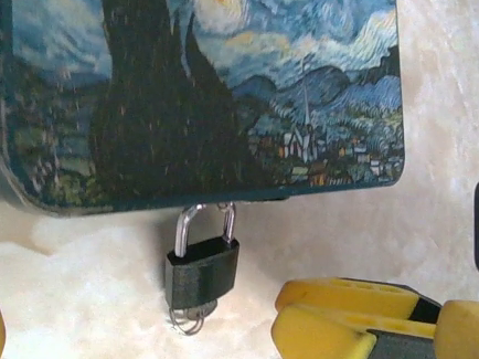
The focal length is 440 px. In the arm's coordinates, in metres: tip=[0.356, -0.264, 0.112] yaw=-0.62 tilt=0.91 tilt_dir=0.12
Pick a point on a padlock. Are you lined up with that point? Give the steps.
Padlock: at (199, 273)
Where the gripper would land if lowered vertically: (44, 270)
Offset right in the image ≈ 0.055 m
Offset up in the image ≈ -0.003 m
Image right, in the arm's axes = (cos(yaw), sin(yaw)) = (cos(-0.62), sin(-0.62)) = (0.814, -0.581)
Image up, in the arm's axes = (-sin(yaw), cos(yaw)) = (0.581, 0.814)
Move = offset right * image right + offset up * image up = 0.055 * (0.814, -0.581) + (-0.003) * (0.581, 0.814) = (0.043, -0.034) m
New position = tip + move = (0.356, -0.264) + (0.043, -0.034) = (0.399, -0.298) m
Distance to move = sqrt(0.043^2 + (-0.034)^2) = 0.055 m
Lined up (within 0.02 m)? 0.055 >= 0.02, so no
